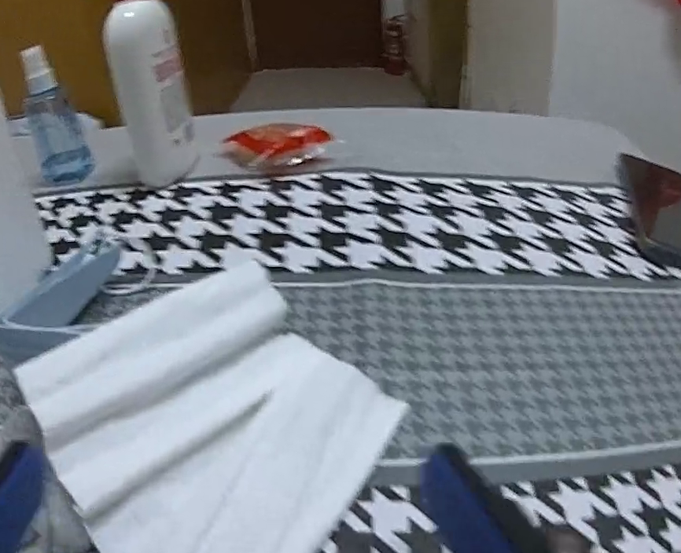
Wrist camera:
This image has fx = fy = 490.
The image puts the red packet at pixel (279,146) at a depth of 0.35 meters.
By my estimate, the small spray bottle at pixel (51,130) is 0.35 meters from the camera.
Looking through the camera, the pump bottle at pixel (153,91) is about 0.31 meters away.
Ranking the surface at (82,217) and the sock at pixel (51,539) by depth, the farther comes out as the surface at (82,217).
